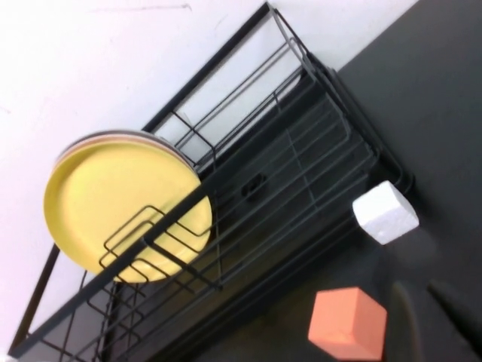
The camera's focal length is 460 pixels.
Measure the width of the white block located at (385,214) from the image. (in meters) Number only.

0.044

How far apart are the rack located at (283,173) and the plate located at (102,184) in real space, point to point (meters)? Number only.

0.210

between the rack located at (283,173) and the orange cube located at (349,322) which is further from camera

rack

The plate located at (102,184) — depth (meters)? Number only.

0.530

